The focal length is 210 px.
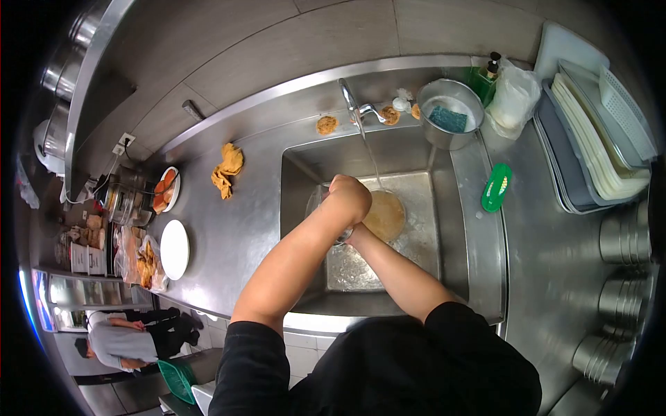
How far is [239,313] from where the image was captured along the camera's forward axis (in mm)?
259

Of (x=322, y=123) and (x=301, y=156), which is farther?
(x=301, y=156)

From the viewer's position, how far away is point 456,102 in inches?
19.22

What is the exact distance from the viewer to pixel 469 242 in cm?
46.3

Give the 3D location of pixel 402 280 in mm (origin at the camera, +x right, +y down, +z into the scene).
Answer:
(121, 139, 393)

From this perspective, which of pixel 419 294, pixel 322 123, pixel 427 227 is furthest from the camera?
pixel 427 227

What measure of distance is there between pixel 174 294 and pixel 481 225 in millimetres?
1252

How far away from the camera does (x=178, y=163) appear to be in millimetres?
833

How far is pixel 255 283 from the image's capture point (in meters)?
0.281

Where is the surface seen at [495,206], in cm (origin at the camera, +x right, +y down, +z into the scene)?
(38.2, -1.1, 42.7)

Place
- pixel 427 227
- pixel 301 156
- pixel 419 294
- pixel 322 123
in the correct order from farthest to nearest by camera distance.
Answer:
pixel 427 227 > pixel 301 156 > pixel 322 123 > pixel 419 294

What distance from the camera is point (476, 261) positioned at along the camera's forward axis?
45.0cm

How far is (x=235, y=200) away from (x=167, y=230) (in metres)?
0.395

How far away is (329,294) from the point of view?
900mm

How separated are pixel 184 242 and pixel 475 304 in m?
0.990

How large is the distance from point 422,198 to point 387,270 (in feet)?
1.780

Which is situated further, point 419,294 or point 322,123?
point 322,123

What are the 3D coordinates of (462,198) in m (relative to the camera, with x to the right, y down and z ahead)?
(0.312, -0.030, 0.485)

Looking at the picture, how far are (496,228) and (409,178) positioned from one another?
1.614 feet

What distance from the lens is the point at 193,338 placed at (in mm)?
1682

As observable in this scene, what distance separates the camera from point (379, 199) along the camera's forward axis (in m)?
0.782

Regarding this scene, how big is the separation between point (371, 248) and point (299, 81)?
481 millimetres

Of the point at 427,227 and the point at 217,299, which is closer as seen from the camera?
the point at 217,299
